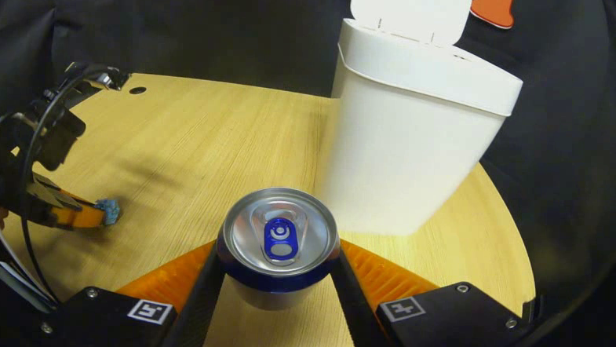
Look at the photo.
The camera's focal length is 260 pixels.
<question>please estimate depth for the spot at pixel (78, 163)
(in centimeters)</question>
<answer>30.9</answer>
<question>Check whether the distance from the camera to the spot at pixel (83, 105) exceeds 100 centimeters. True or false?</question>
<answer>false</answer>
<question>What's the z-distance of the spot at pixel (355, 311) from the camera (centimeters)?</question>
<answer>9.2</answer>
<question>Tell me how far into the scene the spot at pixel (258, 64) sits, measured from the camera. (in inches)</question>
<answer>23.2</answer>
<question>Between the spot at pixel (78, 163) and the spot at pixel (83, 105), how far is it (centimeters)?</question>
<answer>28.2</answer>
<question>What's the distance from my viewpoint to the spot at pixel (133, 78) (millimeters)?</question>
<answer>594</answer>
